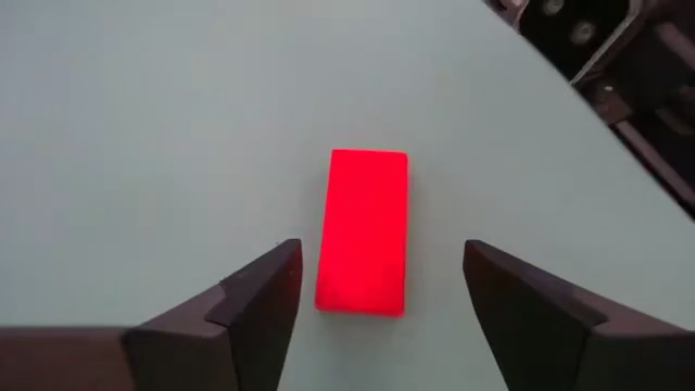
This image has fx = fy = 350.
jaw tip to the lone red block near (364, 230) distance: 1 inch
